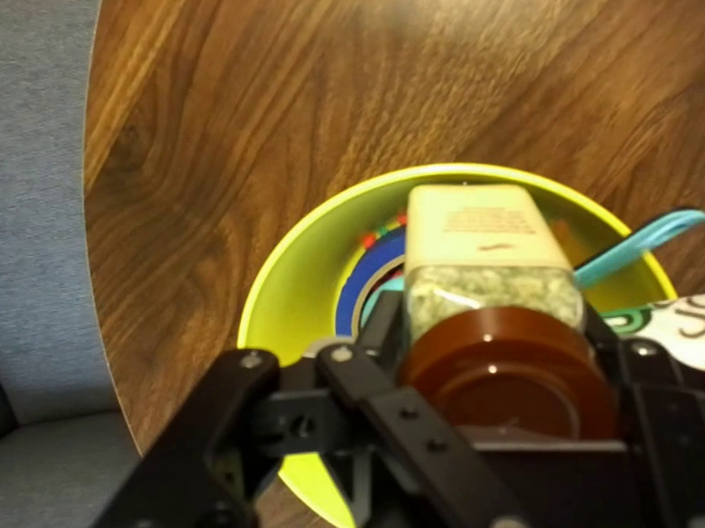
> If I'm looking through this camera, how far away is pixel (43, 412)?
About 1.163m
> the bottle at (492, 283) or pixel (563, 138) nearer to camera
The bottle at (492, 283)
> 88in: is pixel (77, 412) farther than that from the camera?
No
